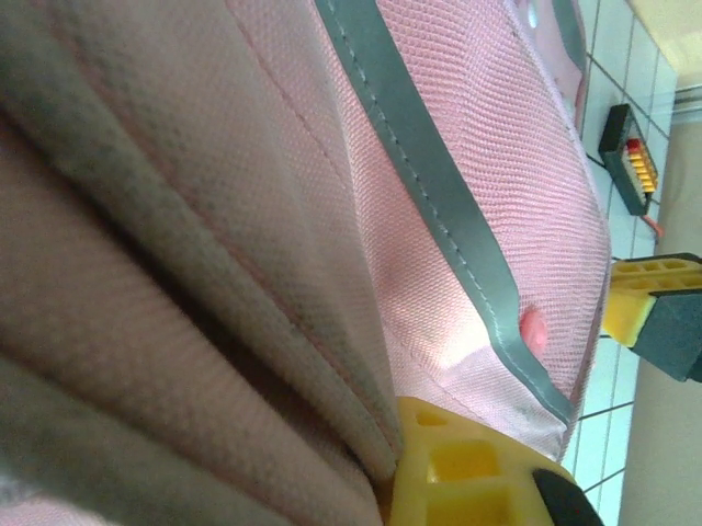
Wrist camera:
extra camera distance pixel (421, 409) compared to pixel (253, 253) ... 2.6 cm
which nearer pixel (589, 98) or pixel (384, 496) ... pixel (384, 496)
